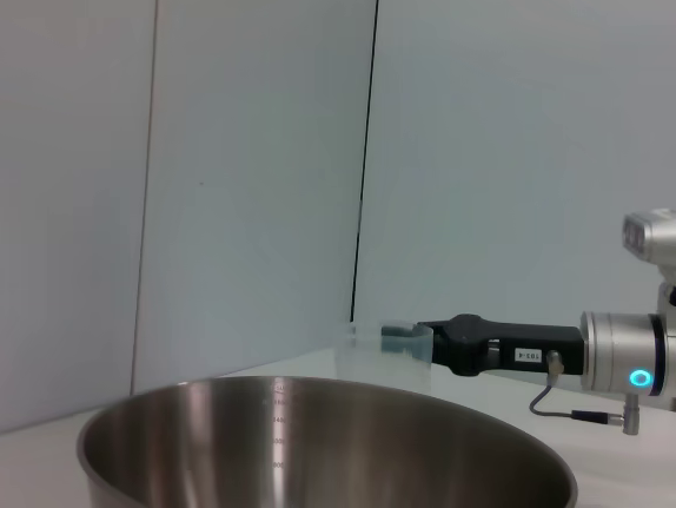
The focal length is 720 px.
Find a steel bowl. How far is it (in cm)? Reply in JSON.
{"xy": [221, 442], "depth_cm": 40.5}
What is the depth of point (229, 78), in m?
0.742
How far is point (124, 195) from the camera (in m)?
0.642
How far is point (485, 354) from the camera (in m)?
0.568
